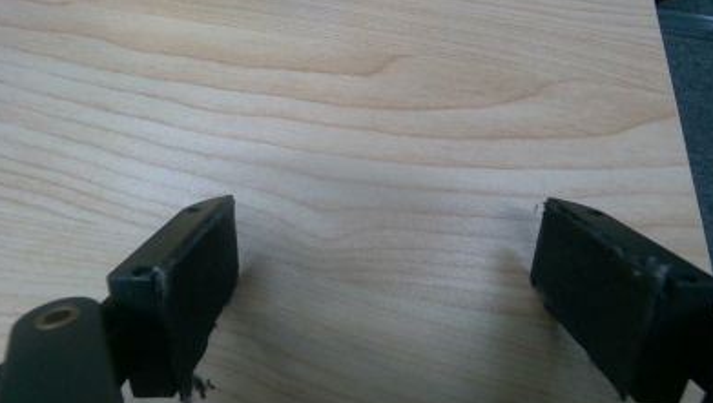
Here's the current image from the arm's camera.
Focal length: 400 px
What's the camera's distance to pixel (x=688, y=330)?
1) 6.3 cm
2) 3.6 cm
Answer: 1)
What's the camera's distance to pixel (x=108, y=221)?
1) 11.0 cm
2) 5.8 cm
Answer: 1)
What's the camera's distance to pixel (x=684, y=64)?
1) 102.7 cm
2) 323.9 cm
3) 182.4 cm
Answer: 1)
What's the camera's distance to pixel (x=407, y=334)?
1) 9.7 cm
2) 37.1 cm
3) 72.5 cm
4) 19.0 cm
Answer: 1)
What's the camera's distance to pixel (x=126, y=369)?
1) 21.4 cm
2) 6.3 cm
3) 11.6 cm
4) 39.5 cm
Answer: 2)
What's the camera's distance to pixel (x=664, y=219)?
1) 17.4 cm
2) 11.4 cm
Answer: 2)
